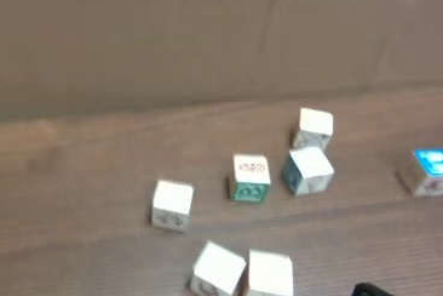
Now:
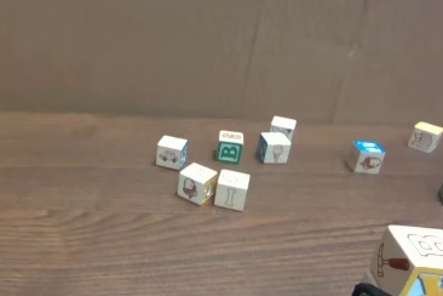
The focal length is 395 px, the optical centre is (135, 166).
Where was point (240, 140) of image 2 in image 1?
[264, 173]
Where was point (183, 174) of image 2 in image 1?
[198, 272]
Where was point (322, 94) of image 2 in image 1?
[362, 58]
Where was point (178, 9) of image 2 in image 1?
out of view
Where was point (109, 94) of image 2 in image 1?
[69, 91]
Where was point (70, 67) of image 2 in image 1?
[6, 64]
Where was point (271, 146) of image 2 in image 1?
[307, 178]
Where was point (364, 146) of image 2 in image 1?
[430, 160]
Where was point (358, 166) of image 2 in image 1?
[421, 190]
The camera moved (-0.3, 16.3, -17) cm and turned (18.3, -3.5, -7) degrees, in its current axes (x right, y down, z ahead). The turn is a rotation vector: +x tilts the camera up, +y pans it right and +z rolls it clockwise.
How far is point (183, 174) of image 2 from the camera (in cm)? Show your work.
Match in image 1: (198, 272)
Lens distortion: small
Without the rotation = (198, 272) rotated by (-18.3, 3.5, 7) degrees = (211, 438)
Disparity in y = 438 - 174 = 264 px
Pixels from centre = 438 - 166 = 272 px
Depth = (focal length * move down - pixels from centre * move ahead) / disparity = (395 * 16.3 - 272 * (-17)) / 264 = (6438.5 - (-4624)) / 264 = 11062.5 / 264 = 41.9 cm
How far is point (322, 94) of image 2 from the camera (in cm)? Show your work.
Match in image 1: (362, 58)
Lens distortion: small
Without the rotation = (362, 58) rotated by (-18.3, 3.5, 7) degrees = (393, 215)
Disparity in y = 215 - 94 = 121 px
Pixels from centre = 215 - 166 = 49 px
Depth = (focal length * move down - pixels from centre * move ahead) / disparity = (395 * 16.3 - 49 * (-17)) / 121 = (6438.5 - (-833)) / 121 = 7271.5 / 121 = 60.1 cm
